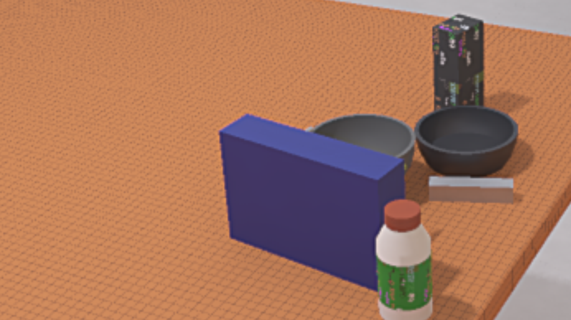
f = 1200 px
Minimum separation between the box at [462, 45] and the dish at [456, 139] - 1.6 centimetres
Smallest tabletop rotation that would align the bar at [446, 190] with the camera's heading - 77°
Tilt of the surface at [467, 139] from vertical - 88°
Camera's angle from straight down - 61°
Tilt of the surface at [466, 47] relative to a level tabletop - 90°
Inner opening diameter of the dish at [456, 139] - 10.0 centimetres
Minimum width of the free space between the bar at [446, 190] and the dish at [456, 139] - 1.9 centimetres
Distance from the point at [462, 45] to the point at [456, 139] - 10.2 centimetres
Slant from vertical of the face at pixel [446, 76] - 0°
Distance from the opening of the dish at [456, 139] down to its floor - 2.8 centimetres
